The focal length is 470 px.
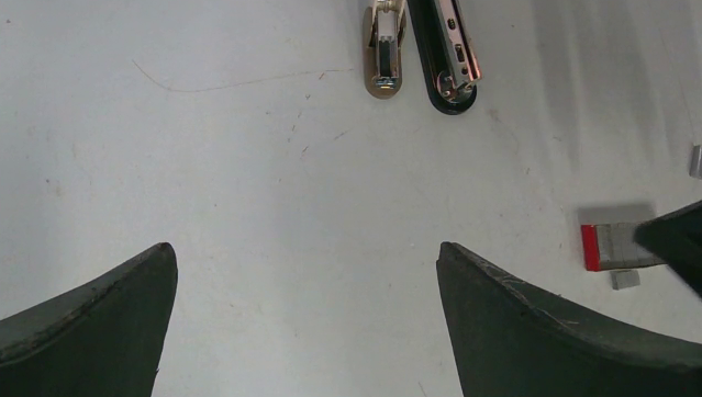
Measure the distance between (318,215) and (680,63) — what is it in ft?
1.085

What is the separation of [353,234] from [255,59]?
0.149 meters

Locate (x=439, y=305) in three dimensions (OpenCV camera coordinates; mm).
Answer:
(65, 79, 355)

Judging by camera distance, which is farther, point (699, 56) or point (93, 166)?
point (699, 56)

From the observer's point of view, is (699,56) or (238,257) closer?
(238,257)

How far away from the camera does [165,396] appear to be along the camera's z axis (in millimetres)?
312

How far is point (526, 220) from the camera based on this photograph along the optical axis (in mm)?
375

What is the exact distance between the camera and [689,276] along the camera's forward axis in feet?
0.925

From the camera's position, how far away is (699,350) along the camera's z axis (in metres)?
0.071

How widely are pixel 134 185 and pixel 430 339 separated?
0.240 metres

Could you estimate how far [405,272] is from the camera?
1.157 feet

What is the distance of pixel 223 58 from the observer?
0.343 meters

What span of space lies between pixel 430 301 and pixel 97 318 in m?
0.290

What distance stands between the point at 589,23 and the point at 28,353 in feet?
1.467

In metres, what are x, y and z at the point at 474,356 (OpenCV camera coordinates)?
(0.030, 0.039, 0.119)

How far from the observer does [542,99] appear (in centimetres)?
38.8

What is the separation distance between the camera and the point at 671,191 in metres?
0.400

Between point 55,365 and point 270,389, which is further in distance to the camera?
point 270,389

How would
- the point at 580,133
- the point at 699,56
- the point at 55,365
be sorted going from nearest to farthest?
the point at 55,365
the point at 580,133
the point at 699,56

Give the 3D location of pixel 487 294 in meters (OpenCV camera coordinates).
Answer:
(0.031, 0.022, 0.110)

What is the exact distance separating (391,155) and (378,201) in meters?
0.037

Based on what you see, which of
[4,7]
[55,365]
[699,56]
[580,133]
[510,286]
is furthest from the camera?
[699,56]

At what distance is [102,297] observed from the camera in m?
0.094
